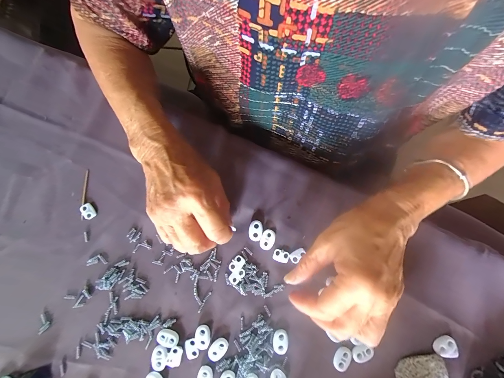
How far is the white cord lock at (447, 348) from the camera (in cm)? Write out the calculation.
Edges: (432, 346), (457, 346)
True size ≈ 2.6 cm
Apparent size = 457 − 432 = 25 px
Focal length ≈ 230 px
Distance from the camera = focal length × true size / apparent size = 230 × 2.6 / 25 = 23.9 cm
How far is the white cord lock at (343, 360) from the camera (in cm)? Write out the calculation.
Edges: (342, 346), (342, 372)
True size ≈ 2.6 cm
Apparent size = 372 − 346 = 26 px
Distance from the camera = focal length × true size / apparent size = 230 × 2.6 / 26 = 23.0 cm
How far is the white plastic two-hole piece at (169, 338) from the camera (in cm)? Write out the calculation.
Edges: (156, 338), (179, 338)
True size ≈ 2.4 cm
Apparent size = 179 − 156 = 23 px
Distance from the camera = focal length × true size / apparent size = 230 × 2.4 / 23 = 24.0 cm
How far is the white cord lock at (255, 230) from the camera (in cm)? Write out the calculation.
Edges: (255, 220), (255, 241)
True size ≈ 2.5 cm
Apparent size = 241 − 220 = 21 px
Distance from the camera = focal length × true size / apparent size = 230 × 2.5 / 21 = 27.4 cm
